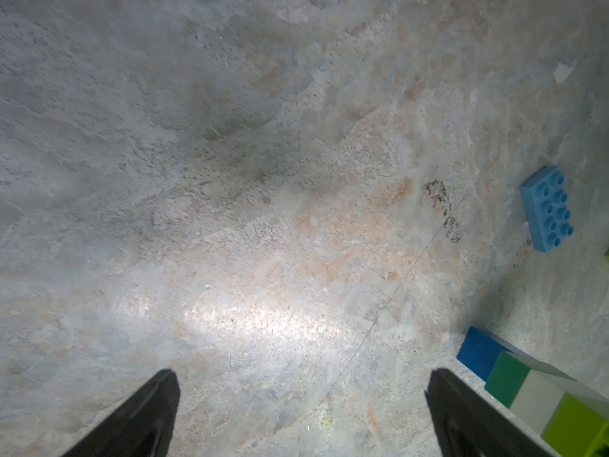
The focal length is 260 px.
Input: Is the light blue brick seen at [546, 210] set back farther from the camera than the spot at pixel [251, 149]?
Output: Yes.
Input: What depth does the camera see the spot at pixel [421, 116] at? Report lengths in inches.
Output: The z-distance from the camera to the spot at pixel [421, 116] is 7.1 in.
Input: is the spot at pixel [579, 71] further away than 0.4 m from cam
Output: No.
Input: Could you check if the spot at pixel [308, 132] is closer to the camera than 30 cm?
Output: Yes.
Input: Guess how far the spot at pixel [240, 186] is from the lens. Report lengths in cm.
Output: The z-distance from the camera to the spot at pixel [240, 186] is 15.7 cm.
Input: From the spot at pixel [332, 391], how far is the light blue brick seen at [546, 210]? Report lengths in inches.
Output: The distance of the spot at pixel [332, 391] from the light blue brick seen at [546, 210] is about 9.0 in.
